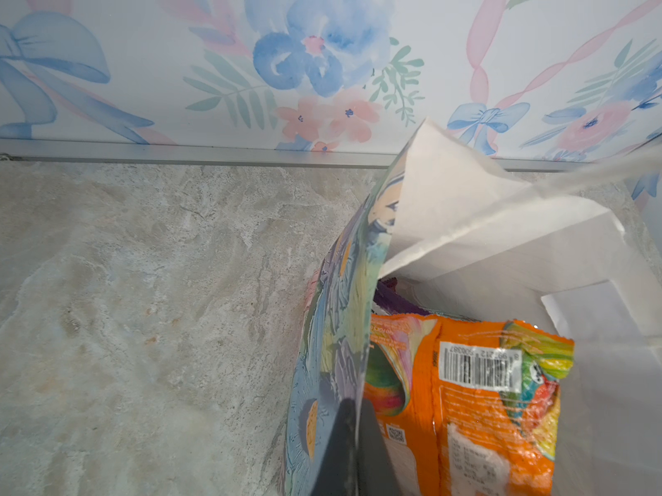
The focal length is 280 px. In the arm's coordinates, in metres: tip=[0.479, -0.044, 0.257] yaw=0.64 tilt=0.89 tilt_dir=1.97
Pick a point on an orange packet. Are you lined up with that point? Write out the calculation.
Orange packet: at (467, 412)
Spot straight below the gripper: (294, 389)
Offset right in the image ≈ 0.056 m
Offset up in the image ≈ -0.003 m
Image right, in the arm's axes = (cos(yaw), sin(yaw)) = (cos(0.64), sin(0.64)) = (0.802, 0.597)
Image up, in the arm's axes = (-sin(yaw), cos(yaw)) = (-0.597, 0.802)
Move = offset right × image right + offset up × image up = 0.056 × (0.802, 0.597) + (-0.003) × (-0.597, 0.802) = (0.047, 0.031) m
Target = tip + move = (0.479, -0.044) + (0.047, 0.031) = (0.526, -0.013) m
Length of the move = √(0.047² + 0.031²) = 0.056 m
Lined up (within 0.02 m)? 0.056 ≥ 0.02, so no
